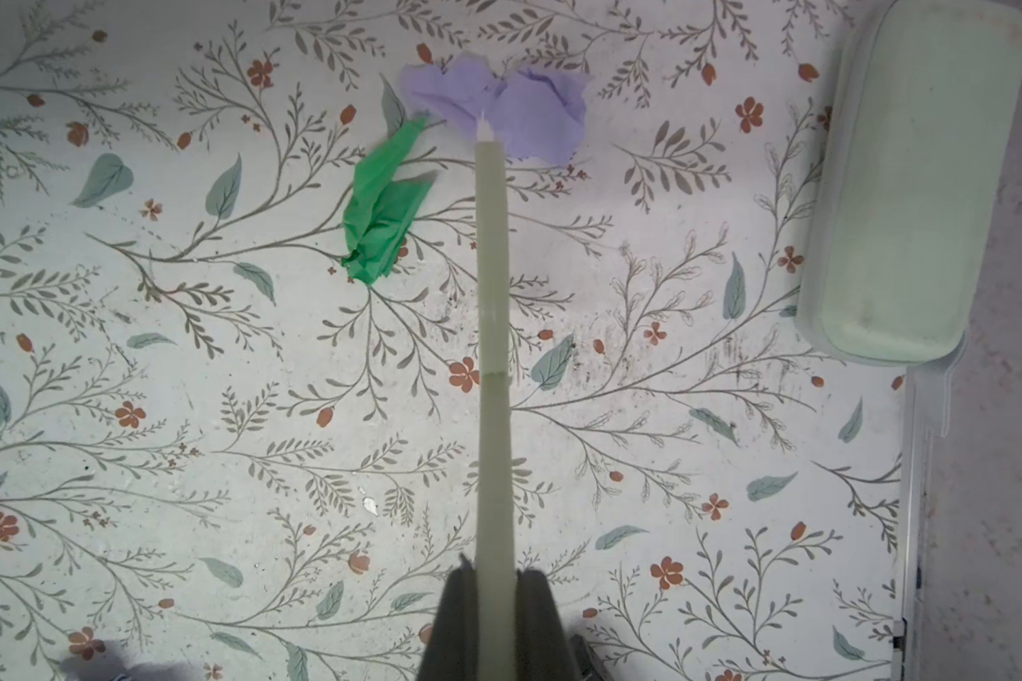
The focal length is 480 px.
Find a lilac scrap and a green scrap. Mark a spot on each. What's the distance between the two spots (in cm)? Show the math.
Lilac scrap: at (516, 106), depth ≈ 24.0 cm
Green scrap: at (379, 208), depth ≈ 24.9 cm
Difference across the image ≈ 8.5 cm
Depth difference = 24.9 - 24.0 = 0.9 cm
Distance = sqrt(difference across the image^2 + depth difference^2) = sqrt(8.5^2 + 0.9^2) = 8.5 cm
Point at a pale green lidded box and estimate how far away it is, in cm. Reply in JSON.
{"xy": [914, 172], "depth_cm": 22.8}
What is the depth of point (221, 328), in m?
0.26
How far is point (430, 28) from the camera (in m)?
0.25
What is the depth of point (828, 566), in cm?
28.6
